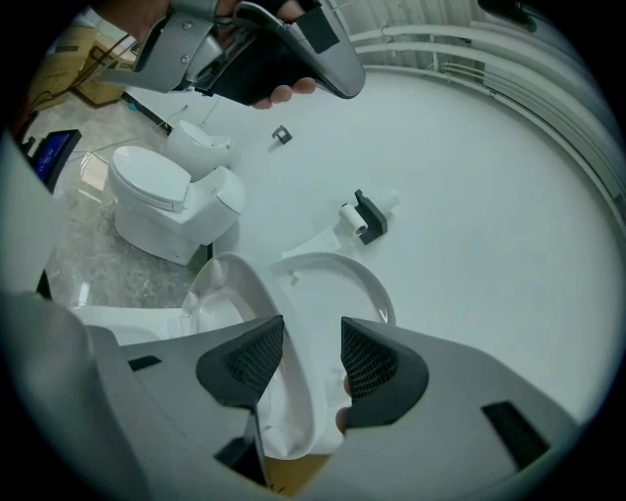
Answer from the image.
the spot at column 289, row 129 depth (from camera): 116.1 cm
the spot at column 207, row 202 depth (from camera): 59.7 cm
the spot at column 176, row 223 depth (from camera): 55.9 cm
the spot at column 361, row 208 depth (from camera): 53.3 cm
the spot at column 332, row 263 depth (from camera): 34.6 cm
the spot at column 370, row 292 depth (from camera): 30.4 cm
